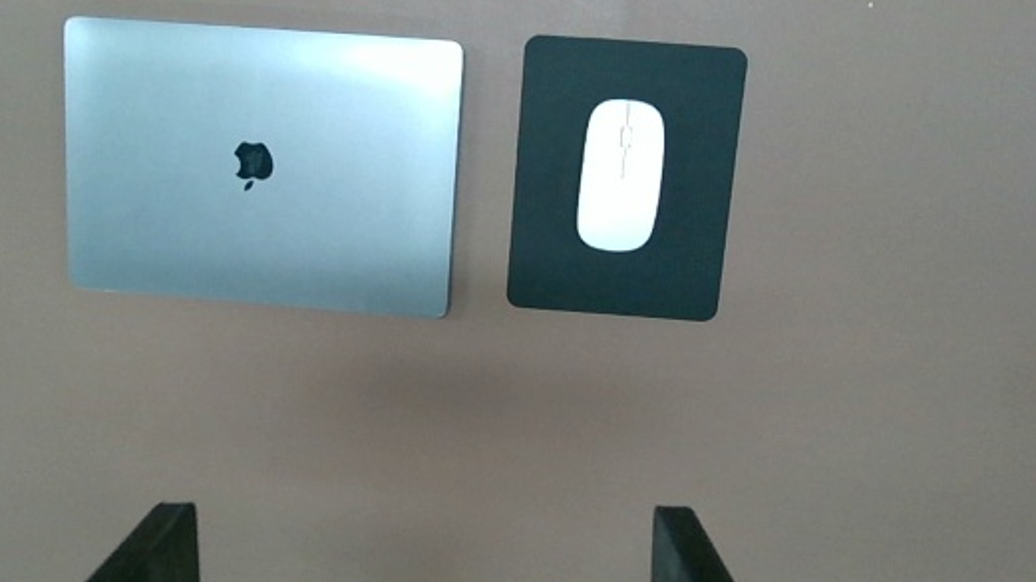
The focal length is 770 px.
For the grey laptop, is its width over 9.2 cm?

yes

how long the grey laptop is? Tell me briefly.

That's around 30.4 cm.

